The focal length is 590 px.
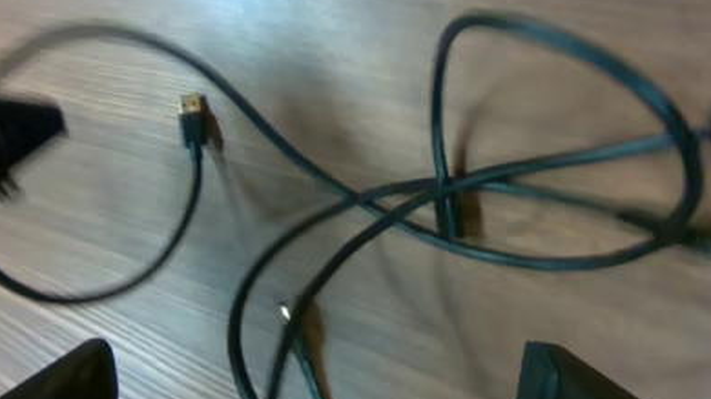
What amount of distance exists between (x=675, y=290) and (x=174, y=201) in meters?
0.268

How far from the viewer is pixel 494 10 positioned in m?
0.276

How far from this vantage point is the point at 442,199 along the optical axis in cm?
29.2

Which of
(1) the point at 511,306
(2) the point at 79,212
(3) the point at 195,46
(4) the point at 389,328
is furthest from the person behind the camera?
(2) the point at 79,212

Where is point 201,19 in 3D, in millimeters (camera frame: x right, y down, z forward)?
(-91, -106, 338)

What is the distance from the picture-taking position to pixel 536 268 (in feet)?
0.920

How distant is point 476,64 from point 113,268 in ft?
0.857

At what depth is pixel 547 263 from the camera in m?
0.278

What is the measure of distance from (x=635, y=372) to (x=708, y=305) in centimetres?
4.2

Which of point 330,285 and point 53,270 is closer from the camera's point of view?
point 330,285

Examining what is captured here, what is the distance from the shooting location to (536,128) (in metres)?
0.275

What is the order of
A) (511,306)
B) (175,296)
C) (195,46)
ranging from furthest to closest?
(175,296) > (195,46) > (511,306)

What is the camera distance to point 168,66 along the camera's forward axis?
1.148ft

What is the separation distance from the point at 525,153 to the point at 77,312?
12.16 inches

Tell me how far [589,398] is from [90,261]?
0.373m

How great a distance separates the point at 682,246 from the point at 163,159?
27.9 centimetres

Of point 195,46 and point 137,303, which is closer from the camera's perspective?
point 195,46

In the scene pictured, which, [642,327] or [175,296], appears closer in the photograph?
[642,327]

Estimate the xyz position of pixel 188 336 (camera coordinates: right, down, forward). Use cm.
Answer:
(-10.2, 8.3, 36.2)

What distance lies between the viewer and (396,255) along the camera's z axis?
0.307m

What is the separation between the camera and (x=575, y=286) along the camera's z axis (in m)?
0.276

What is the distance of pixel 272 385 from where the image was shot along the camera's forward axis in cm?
34.0

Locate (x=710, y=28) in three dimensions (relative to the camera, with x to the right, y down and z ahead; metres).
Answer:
(0.146, -0.071, 0.245)
